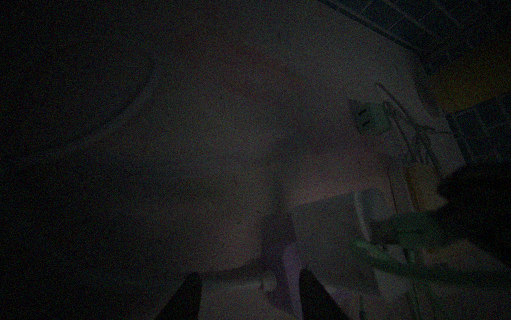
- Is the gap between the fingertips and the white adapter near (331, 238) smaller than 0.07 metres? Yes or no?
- Yes.
